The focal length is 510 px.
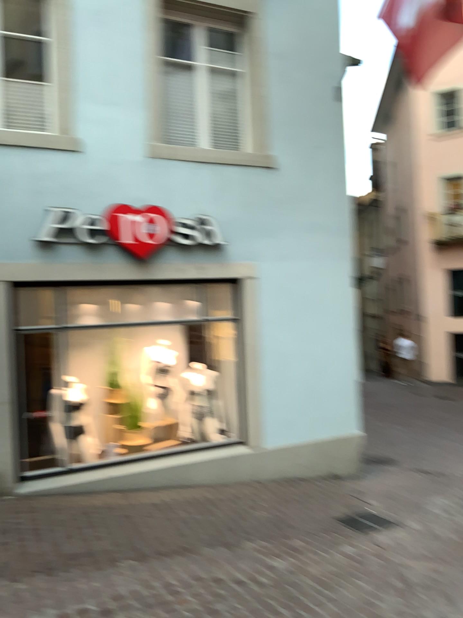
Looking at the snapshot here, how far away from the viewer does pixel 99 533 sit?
3.82 meters

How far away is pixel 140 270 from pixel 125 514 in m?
2.15

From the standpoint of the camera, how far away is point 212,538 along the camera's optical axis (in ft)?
12.9

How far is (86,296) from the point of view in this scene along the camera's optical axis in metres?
4.91

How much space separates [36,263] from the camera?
15.1 feet

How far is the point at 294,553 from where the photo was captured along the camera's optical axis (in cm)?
379

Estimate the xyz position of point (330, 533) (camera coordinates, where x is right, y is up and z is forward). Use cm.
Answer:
(82, -190, 424)

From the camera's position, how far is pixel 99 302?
16.3ft

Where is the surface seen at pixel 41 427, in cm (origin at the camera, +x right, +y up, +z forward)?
(-173, -114, 469)

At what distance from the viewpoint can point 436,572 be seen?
363cm

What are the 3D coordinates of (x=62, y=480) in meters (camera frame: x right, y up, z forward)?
(-1.54, -1.64, 4.73)

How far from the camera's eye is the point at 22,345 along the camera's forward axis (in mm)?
4574

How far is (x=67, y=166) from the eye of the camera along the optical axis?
478 centimetres

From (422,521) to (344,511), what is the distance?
27.0 inches
